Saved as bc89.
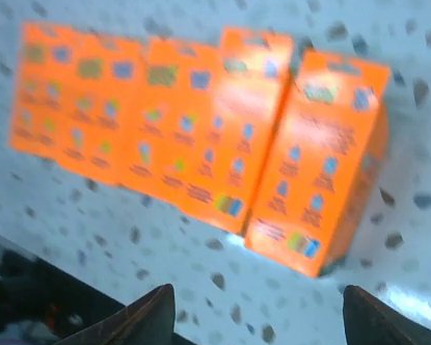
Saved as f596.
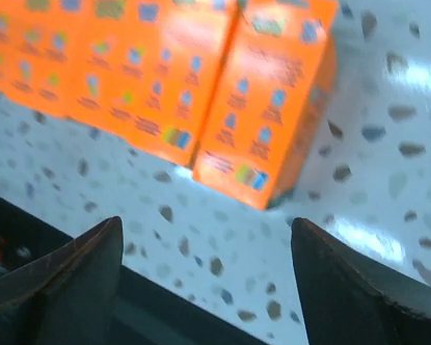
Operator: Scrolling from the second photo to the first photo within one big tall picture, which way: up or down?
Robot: up
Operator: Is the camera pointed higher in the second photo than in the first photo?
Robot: no
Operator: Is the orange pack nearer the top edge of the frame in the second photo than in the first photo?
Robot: yes
